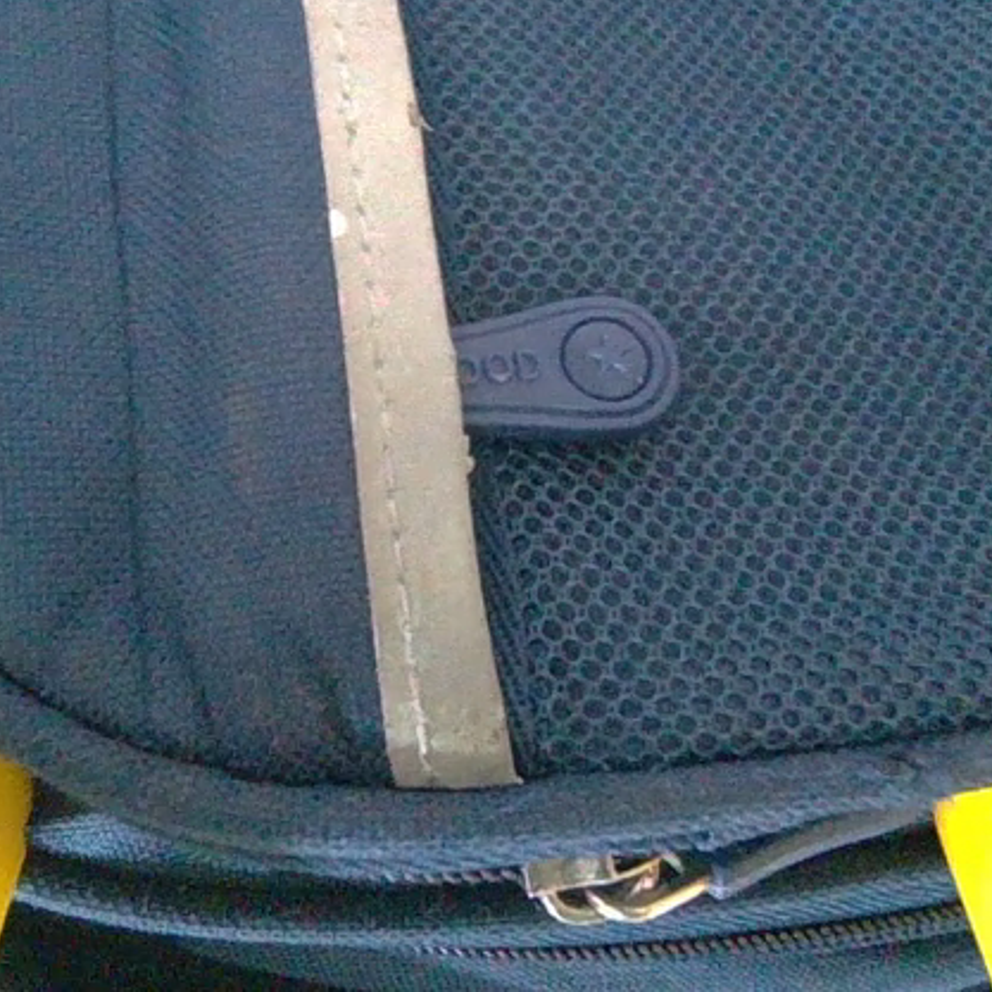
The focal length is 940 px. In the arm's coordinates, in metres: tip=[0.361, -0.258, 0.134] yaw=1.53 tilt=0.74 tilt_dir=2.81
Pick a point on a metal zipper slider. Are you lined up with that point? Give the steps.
Metal zipper slider: pixel (607, 881)
Going straight down, the gripper lands at: (476, 773)
Offset right in the image ≈ 0.011 m
Offset up in the image ≈ -0.010 m
Image right, in the arm's axes = (cos(yaw), sin(yaw)) = (cos(1.53), sin(1.53)) = (0.041, 0.999)
Image up, in the arm's axes = (-sin(yaw), cos(yaw)) = (-0.999, 0.041)
Move = offset right × image right + offset up × image up = 0.011 × (0.041, 0.999) + (-0.010) × (-0.999, 0.041) = (0.010, 0.011) m
Goal = tip + move = (0.361, -0.258) + (0.010, 0.011) = (0.371, -0.247) m
Length of the move = √(0.010² + 0.011²) = 0.015 m
Lined up (within 0.02 m)? 0.015 < 0.02, so yes
